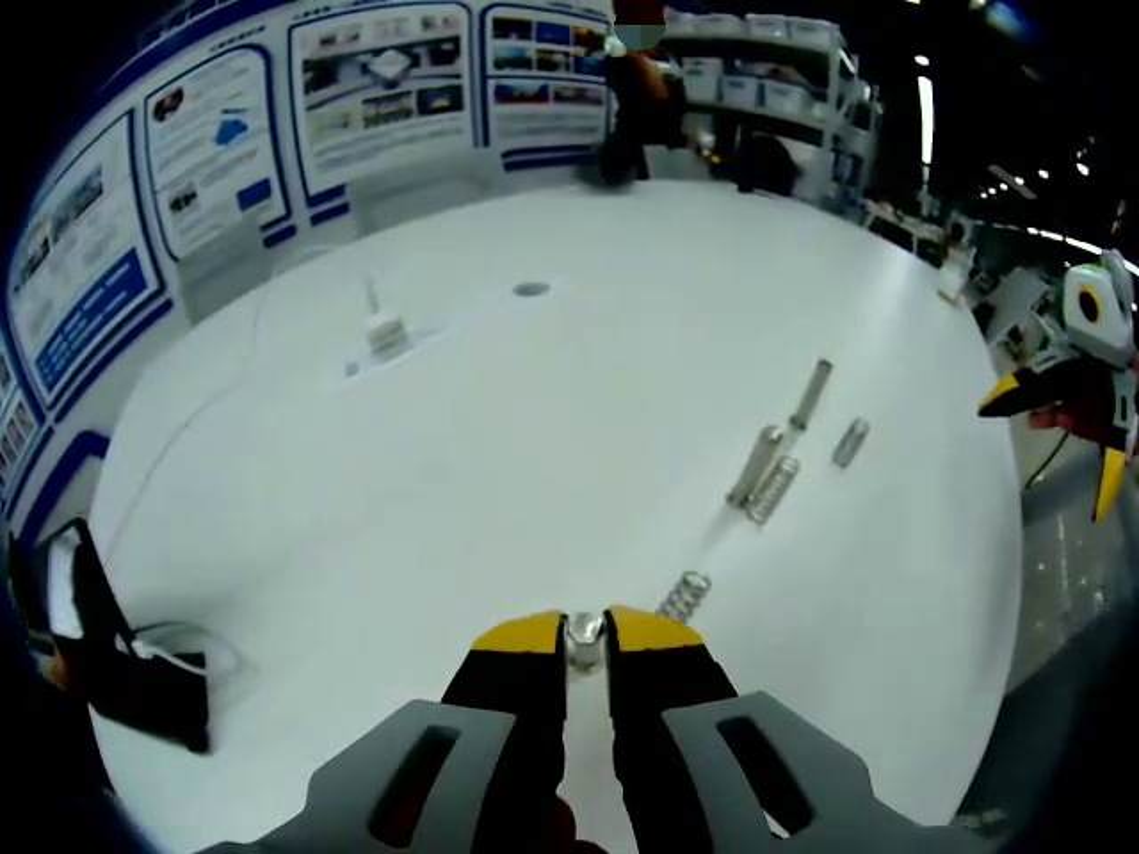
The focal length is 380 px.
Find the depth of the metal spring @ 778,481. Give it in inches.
approx. 8.5 inches
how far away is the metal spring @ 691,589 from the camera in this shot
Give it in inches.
approx. 6.7 inches
